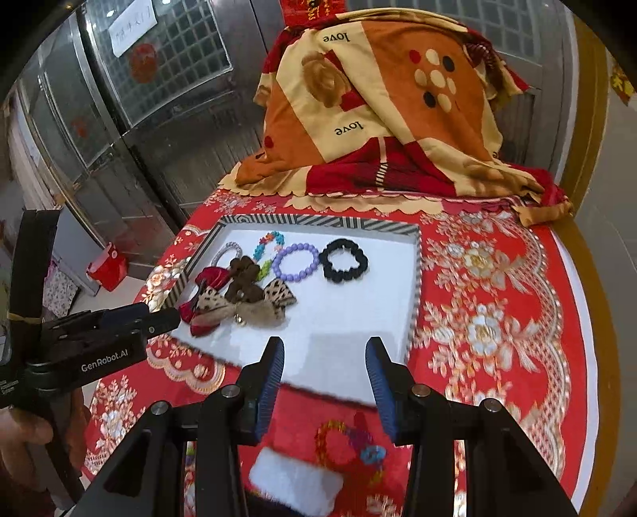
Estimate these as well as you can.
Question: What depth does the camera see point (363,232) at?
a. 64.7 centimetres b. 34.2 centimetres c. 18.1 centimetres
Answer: b

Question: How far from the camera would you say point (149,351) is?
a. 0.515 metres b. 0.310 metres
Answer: b

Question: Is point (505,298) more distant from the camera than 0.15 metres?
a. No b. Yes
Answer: b

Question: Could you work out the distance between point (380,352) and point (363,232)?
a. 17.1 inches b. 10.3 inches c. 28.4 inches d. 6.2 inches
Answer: b

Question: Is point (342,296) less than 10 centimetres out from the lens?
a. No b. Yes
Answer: a

